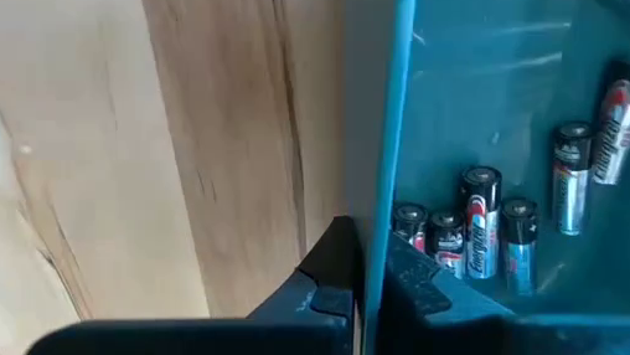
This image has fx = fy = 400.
Q: Which one is farther, camera-wise: the spot at (585, 262) or the spot at (29, 160)?
A: spot at (585, 262)
Q: depth from camera for the spot at (45, 99)
Measure in inches.
A: 4.9
Q: The spot at (279, 248) from the spot at (585, 262), distance (inches)?
A: 5.3
